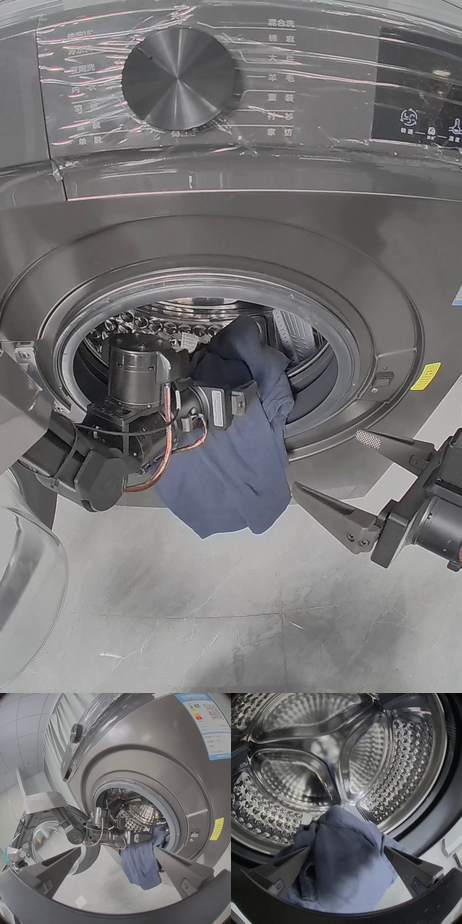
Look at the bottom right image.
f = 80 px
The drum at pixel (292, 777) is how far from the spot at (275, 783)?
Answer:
60 millimetres
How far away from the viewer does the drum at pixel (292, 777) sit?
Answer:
203 millimetres
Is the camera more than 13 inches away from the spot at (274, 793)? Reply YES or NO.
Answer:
NO
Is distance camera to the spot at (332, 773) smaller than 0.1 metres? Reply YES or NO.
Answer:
NO
